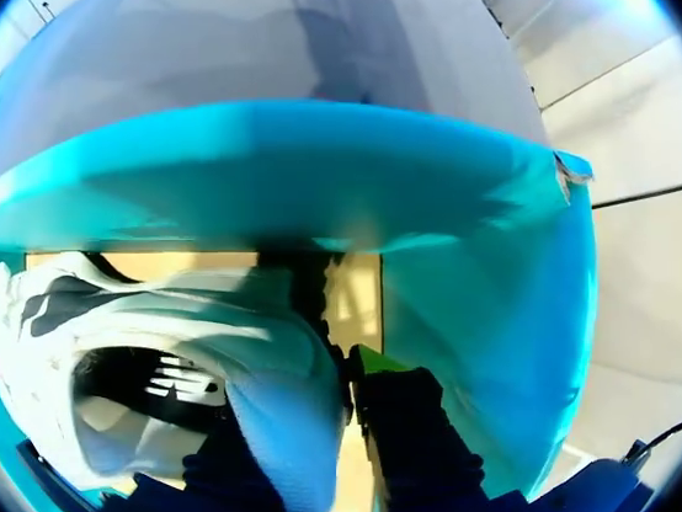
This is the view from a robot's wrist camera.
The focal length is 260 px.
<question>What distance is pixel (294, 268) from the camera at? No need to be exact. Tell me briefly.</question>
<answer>Looks like 6 inches.</answer>
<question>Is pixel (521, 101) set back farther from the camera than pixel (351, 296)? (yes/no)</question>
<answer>yes</answer>
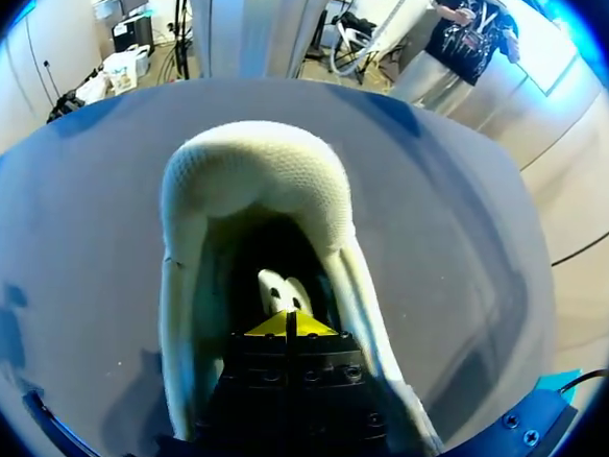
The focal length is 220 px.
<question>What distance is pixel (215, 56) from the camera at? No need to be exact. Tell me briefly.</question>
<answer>Looks like 17 inches.</answer>
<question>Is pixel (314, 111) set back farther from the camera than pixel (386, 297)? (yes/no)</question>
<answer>yes</answer>
